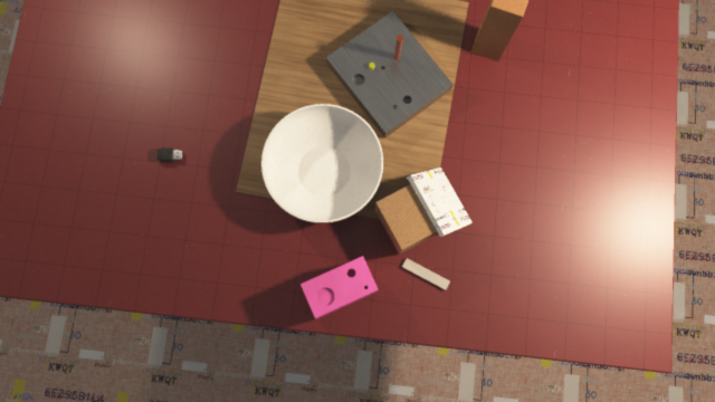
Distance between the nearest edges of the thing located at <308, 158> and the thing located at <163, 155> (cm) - 11.5 cm
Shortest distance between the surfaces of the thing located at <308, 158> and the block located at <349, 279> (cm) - 5.1 cm
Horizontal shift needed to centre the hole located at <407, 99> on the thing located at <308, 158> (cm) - 13.8 cm
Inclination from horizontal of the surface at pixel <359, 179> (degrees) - 32°
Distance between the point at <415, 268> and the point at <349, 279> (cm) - 9.7 cm
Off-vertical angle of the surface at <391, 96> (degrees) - 90°
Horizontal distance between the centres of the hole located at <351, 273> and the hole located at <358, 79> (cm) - 25.0 cm
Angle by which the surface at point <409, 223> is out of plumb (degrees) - 90°
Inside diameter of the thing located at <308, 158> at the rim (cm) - 14.4 cm
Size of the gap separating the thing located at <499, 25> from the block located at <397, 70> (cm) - 5.6 cm
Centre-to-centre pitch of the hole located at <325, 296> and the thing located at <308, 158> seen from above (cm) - 16.2 cm
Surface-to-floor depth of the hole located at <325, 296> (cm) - 0.4 cm
